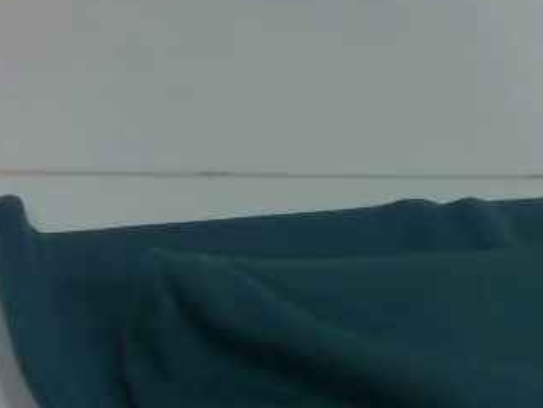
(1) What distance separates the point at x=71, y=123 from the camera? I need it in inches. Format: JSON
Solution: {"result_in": 14.6}
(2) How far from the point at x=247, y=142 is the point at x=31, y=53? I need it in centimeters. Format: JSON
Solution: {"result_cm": 9.1}
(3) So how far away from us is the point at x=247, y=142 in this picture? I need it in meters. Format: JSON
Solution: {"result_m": 0.394}
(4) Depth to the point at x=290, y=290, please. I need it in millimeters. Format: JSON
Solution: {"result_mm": 327}
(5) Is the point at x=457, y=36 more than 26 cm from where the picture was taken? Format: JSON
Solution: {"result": true}
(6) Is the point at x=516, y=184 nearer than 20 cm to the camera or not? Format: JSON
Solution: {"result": false}
